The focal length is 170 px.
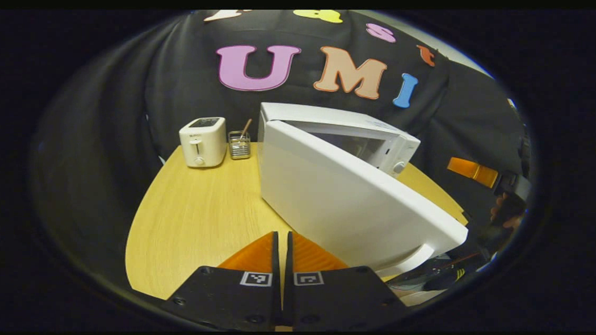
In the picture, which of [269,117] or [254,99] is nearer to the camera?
[269,117]

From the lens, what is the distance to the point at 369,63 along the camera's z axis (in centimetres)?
57.6

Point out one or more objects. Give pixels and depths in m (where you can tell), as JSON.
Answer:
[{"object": "white toaster", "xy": [202, 141], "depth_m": 0.419}, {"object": "wire utensil holder", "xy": [240, 145]}]

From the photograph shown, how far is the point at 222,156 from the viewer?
0.532m

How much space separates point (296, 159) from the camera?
0.239 metres

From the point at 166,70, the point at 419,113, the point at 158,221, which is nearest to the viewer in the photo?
the point at 158,221

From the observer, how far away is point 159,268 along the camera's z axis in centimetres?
16.8

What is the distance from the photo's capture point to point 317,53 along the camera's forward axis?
0.519m

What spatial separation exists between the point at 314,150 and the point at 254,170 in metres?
0.346

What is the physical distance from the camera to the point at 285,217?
13.04 inches

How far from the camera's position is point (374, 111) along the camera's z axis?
2.463ft

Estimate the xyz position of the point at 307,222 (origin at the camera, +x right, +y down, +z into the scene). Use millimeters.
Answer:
(18, 106, 271)

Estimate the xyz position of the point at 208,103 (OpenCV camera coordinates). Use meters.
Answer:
(-0.347, -0.295, 0.552)

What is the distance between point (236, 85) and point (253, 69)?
0.322 ft

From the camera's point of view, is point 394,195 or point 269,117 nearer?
point 394,195

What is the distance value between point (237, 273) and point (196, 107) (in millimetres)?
687

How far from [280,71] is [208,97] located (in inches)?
12.04

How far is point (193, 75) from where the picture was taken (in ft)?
1.515
